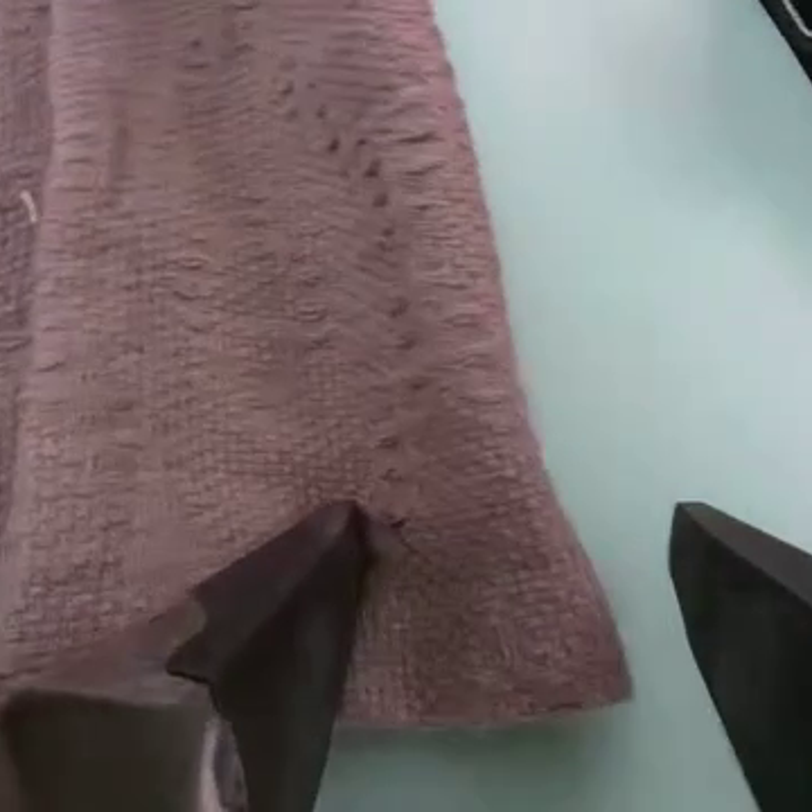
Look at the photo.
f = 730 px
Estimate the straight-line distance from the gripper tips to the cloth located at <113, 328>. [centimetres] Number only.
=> 7.0
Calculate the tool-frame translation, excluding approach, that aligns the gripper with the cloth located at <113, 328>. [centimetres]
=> left: 6.2, up: 2.9
